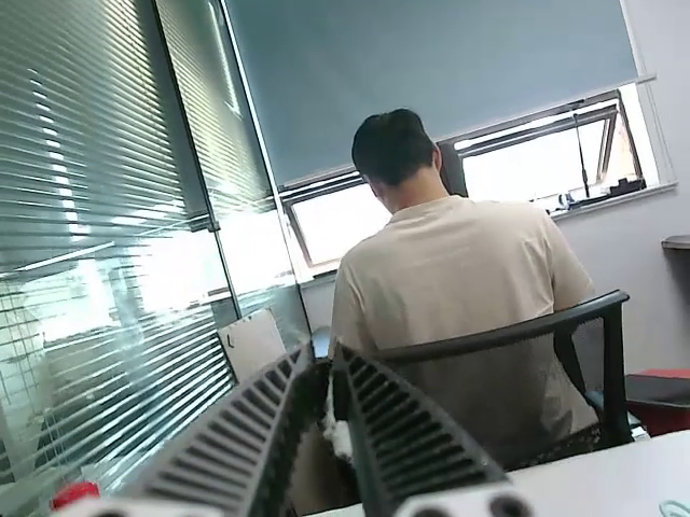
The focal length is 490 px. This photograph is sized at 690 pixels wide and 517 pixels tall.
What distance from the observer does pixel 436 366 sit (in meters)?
0.879

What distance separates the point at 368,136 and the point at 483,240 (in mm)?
328

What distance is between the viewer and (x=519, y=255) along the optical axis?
932 millimetres

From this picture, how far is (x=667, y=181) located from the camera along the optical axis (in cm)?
226.6

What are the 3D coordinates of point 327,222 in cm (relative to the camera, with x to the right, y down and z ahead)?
(-4.0, -15.9, 251.0)

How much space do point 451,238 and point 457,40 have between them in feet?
5.604

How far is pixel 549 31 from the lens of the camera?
88.85 inches

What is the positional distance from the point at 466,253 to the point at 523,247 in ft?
0.360

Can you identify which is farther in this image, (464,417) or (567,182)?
(567,182)

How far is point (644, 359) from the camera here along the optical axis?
2.334 metres

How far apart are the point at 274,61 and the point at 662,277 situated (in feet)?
6.993

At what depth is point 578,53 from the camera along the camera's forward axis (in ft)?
7.382

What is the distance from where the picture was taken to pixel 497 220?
95.6cm

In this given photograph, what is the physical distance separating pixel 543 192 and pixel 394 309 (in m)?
1.768

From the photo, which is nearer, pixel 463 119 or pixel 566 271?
pixel 566 271

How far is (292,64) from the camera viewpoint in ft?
8.010

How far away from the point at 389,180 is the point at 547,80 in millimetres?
1650

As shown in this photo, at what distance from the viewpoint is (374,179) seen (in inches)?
41.73

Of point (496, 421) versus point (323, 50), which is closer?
point (496, 421)

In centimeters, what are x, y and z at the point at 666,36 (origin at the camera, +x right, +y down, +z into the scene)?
(151.5, -99.3, 222.1)

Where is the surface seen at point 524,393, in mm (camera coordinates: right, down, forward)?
(343, 254, 889)
